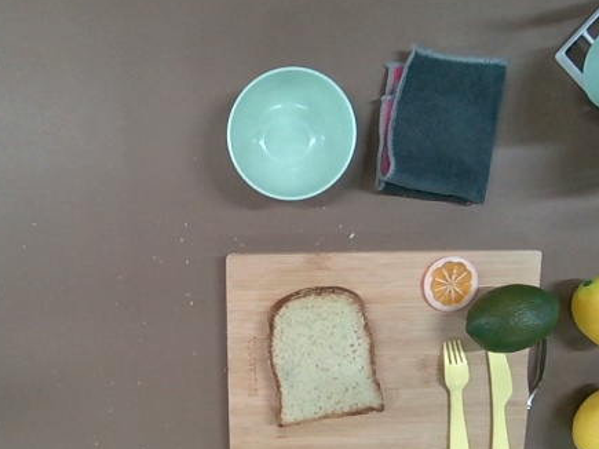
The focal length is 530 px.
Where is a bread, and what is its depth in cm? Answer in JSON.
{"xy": [322, 357], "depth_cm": 55.5}
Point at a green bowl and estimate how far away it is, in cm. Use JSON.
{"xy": [291, 131], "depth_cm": 53.0}
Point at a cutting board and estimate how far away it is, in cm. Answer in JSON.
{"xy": [401, 434], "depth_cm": 58.8}
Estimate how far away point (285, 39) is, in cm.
52.8
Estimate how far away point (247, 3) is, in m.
0.522
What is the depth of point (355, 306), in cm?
54.7
